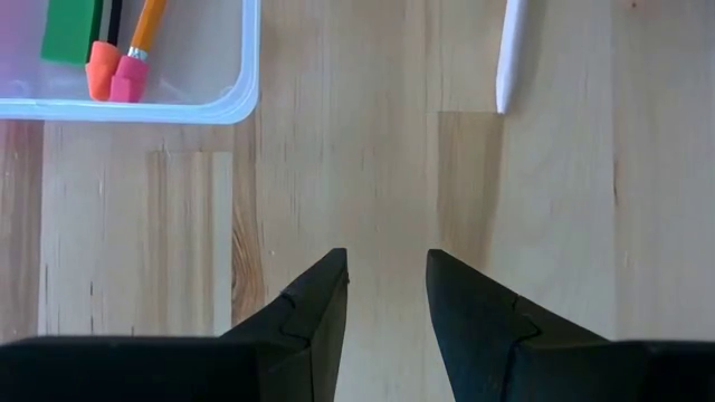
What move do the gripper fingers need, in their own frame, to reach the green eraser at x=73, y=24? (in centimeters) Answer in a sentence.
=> From the current fingertip position, the green eraser at x=73, y=24 is reached by moving 13.6 cm to the left, 7.6 cm up and 7.7 cm forward.
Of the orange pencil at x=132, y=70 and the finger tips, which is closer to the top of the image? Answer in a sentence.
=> The orange pencil at x=132, y=70 is closer to the top edge than the finger tips.
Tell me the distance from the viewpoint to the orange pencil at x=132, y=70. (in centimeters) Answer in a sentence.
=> From the look of it, the orange pencil at x=132, y=70 is 15.6 cm from the camera.
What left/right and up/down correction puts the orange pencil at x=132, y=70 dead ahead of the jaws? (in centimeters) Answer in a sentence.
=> In its own frame, the gripper should go toward the orange pencil at x=132, y=70 by 11.0 cm to the left and 5.7 cm up.
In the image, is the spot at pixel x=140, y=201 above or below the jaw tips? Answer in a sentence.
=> In the image, the spot at pixel x=140, y=201 is above the jaw tips.
